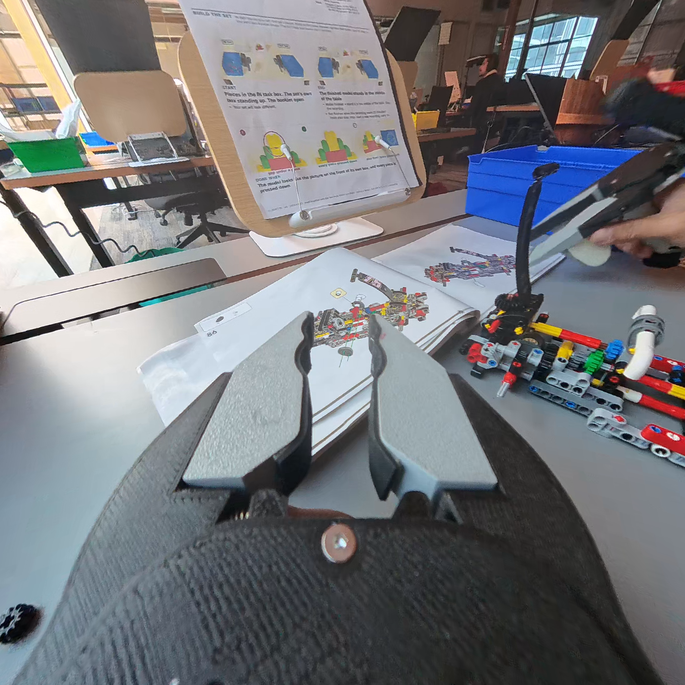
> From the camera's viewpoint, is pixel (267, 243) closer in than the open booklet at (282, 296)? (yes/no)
No
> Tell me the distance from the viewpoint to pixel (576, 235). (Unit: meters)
0.319
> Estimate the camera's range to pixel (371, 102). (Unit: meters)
0.438
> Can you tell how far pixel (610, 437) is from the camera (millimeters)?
193
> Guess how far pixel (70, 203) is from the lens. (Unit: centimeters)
129.1
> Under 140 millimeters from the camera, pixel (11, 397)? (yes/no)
No
